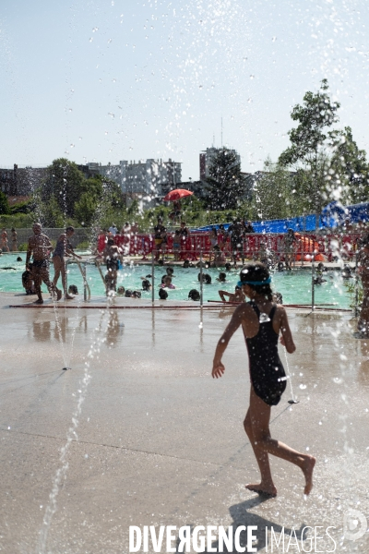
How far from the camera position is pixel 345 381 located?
7.64 meters

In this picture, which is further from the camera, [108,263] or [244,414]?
[108,263]

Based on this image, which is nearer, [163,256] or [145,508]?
[145,508]

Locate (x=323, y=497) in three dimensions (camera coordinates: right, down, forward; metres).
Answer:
(0.91, 1.43, 4.50)

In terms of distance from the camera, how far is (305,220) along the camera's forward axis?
38.2m

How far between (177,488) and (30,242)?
443 inches

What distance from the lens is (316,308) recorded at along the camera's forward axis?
45.4 feet

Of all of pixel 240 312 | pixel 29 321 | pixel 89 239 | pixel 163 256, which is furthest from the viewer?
pixel 89 239

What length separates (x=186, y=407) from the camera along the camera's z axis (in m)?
6.69

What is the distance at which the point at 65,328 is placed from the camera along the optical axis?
11773 millimetres

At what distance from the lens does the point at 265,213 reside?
172 ft

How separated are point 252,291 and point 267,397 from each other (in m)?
0.71

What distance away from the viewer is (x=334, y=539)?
3.94 meters

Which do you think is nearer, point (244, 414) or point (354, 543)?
point (354, 543)

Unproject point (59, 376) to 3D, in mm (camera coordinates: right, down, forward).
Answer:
(-1469, 1165, 8109)

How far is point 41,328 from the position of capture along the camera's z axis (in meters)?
11.8

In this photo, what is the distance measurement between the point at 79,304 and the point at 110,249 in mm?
2131

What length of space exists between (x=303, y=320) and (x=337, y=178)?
115ft

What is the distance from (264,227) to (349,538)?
35940mm

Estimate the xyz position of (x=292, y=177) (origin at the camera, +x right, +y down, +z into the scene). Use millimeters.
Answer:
(7539, -6898, 48000)

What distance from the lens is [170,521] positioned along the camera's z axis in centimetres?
417

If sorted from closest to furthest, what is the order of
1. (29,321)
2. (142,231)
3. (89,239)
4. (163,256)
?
(29,321) < (163,256) < (142,231) < (89,239)

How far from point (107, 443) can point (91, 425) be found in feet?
1.85
